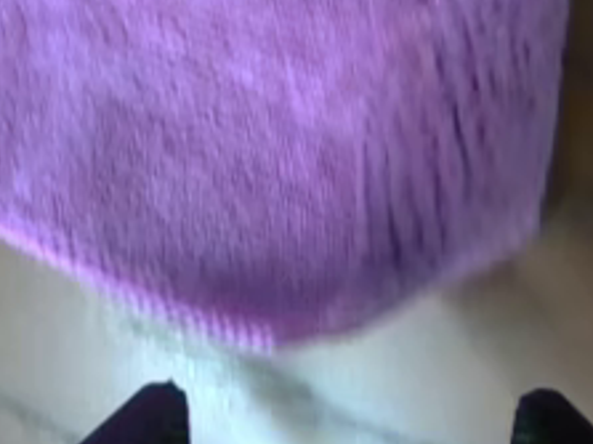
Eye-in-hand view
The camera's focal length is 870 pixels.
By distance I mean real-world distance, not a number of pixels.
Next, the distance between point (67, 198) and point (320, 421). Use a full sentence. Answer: The estimated distance from point (320, 421) to point (67, 198) is 0.055 metres.
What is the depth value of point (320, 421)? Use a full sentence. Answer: In this image, the depth of point (320, 421) is roughly 0.143 metres.
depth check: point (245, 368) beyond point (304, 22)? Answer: yes
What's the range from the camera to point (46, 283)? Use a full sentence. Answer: Relative to the camera, point (46, 283) sits at a depth of 0.154 metres.
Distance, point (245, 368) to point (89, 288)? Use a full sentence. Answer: The actual distance between point (245, 368) and point (89, 288) is close to 0.031 metres.
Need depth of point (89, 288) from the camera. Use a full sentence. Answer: The distance from the camera to point (89, 288) is 0.152 metres.
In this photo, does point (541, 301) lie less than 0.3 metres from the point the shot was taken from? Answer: yes
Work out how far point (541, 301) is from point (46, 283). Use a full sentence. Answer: The direct distance between point (541, 301) and point (46, 283) works out to 0.084 metres.
